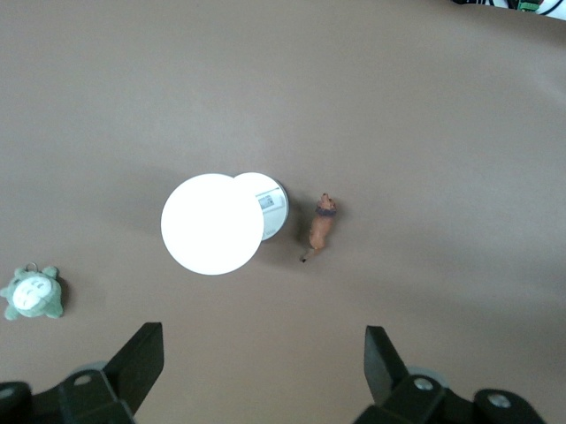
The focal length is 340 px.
In this image, the depth of the point at 133,120 is roughly 62 centimetres.
In this image, the depth of the grey-green plush seen at 33,294 is roughly 61 centimetres.
In this image, the depth of the point at 83,164 is roughly 64 centimetres.
In this image, the depth of the point at 471,185 is roughly 58 centimetres.
In this image, the depth of the point at 222,186 is roughly 39 centimetres.
